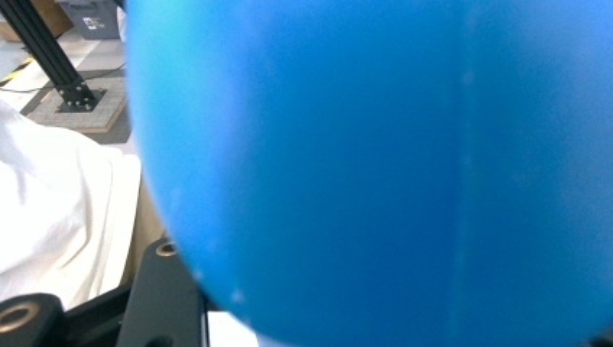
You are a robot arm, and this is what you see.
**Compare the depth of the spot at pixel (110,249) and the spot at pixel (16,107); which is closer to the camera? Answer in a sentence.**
The spot at pixel (110,249) is closer to the camera.

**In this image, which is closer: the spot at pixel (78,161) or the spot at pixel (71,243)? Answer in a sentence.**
I'd say the spot at pixel (71,243).

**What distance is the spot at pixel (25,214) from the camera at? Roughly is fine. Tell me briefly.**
Close to 26 centimeters.

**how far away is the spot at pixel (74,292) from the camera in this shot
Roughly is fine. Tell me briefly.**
Around 26 centimeters.

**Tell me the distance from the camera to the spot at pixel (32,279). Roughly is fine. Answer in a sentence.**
The camera is 25 centimeters from the spot at pixel (32,279).

